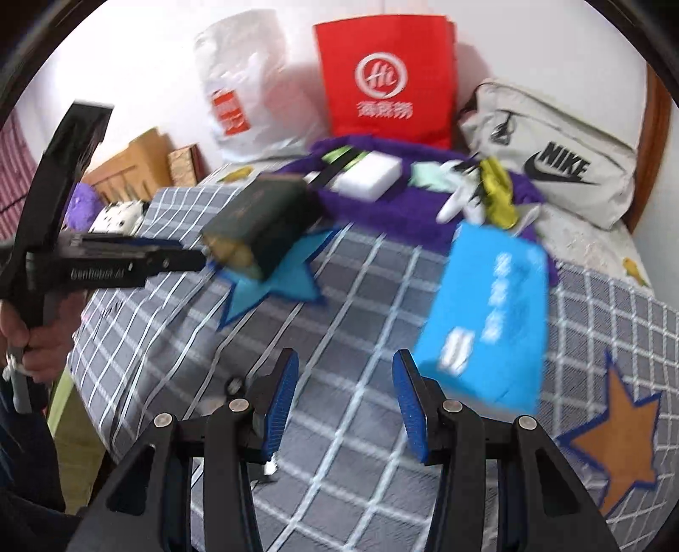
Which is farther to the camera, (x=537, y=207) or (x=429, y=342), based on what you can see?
(x=537, y=207)

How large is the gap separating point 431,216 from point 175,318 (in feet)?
1.055

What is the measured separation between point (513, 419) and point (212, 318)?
271mm

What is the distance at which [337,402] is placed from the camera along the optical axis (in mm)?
180

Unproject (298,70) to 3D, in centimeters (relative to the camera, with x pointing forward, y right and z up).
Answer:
(43.7, -10.7, 49.9)

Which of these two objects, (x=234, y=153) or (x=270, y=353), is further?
(x=234, y=153)

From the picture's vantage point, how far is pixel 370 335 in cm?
21.7

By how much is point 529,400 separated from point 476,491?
11.0 centimetres

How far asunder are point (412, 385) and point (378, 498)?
11.9cm

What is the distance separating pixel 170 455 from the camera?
0.152 feet

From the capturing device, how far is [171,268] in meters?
0.148

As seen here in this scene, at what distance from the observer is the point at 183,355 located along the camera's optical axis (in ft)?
0.717

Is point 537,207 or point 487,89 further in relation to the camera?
point 487,89

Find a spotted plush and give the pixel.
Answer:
[116, 217]

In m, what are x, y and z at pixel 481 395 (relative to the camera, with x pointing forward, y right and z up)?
(0.122, 0.075, -0.059)

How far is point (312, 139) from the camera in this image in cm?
45.6

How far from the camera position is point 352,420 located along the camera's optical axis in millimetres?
171

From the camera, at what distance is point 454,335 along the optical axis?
0.478 feet

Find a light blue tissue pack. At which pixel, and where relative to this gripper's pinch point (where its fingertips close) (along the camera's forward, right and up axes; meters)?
[488, 314], offset (0.020, 0.090, 0.020)
